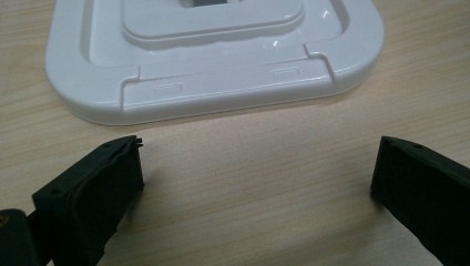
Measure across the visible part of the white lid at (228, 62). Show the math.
Actual size: about 15.7 cm
Opposite edges: (44, 62), (375, 62)
Apparent size = 375 - 44 = 331 px
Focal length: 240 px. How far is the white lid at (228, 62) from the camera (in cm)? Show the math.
Depth = focal length * actual size / apparent size = 240 * 15.7 / 331 = 11.4 cm
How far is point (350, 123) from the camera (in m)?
0.113
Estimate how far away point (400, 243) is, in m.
0.091
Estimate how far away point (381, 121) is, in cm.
11.3
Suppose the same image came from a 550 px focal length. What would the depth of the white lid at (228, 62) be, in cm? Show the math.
Depth = focal length * actual size / apparent size = 550 * 15.7 / 331 = 26.1 cm
